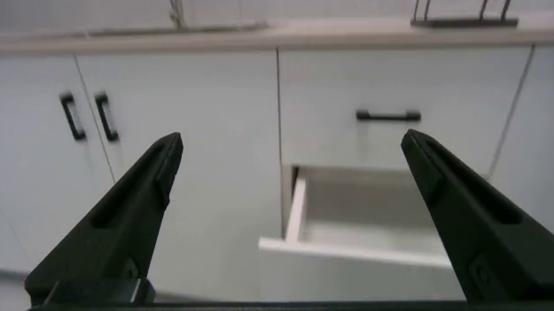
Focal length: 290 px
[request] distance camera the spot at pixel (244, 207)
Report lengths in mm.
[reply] ~602 millimetres
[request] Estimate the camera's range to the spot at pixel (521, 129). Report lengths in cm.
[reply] ~47.4 centimetres
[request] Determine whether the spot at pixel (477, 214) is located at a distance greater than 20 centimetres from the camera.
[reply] no
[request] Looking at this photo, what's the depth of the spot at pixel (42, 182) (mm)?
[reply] ~657 millimetres
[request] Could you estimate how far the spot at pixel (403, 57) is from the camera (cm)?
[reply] ~44.7 centimetres
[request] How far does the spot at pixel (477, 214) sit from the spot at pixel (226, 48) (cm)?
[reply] ~44.7 centimetres
